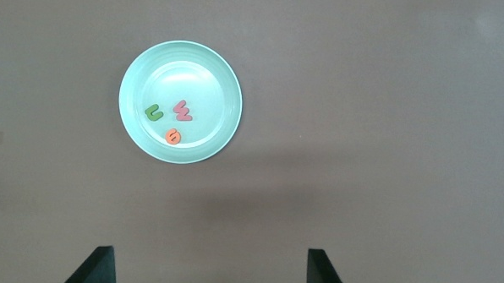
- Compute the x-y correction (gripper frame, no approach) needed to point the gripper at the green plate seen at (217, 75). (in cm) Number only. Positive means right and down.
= [-1.5, -11.6]
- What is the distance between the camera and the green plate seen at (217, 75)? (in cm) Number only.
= 54.0
